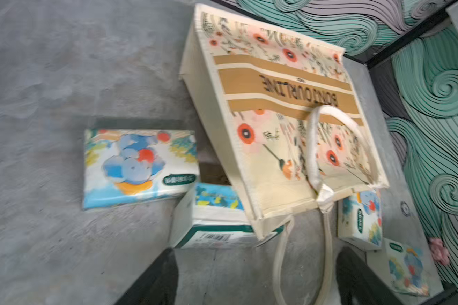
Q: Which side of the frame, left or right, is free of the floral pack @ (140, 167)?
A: Right
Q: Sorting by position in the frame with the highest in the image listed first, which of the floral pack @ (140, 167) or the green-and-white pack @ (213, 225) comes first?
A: The floral pack
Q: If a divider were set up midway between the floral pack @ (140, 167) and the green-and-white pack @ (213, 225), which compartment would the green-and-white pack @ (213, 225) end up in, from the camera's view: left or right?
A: Right
